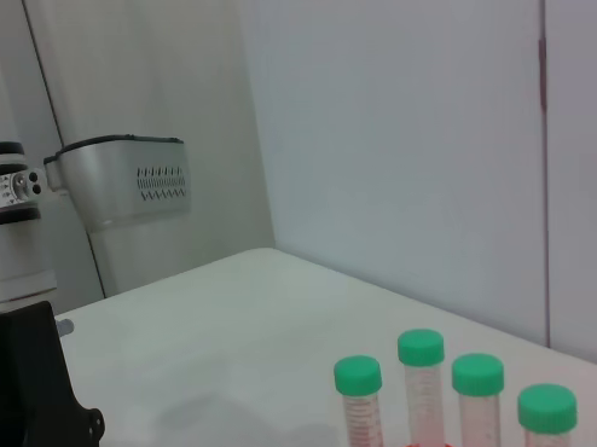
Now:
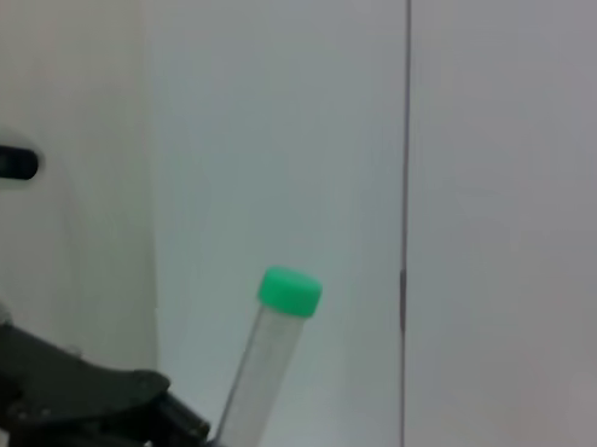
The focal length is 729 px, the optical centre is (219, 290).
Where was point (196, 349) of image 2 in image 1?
[306, 172]
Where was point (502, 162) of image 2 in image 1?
out of view
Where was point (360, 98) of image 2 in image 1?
out of view
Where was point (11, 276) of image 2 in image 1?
[106, 129]
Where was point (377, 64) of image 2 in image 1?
out of view
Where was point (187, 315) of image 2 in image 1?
[294, 137]
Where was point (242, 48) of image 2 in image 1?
out of view
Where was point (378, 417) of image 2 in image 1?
[518, 210]
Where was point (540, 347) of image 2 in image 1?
out of view
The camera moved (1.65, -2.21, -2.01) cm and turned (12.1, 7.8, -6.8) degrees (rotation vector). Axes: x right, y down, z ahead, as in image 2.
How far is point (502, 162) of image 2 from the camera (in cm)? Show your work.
In image 1: out of view, so can't triangulate
Depth by eye ~ 48.3 cm
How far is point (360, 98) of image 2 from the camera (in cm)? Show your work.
In image 1: out of view, so can't triangulate
Depth by eye ~ 58.3 cm
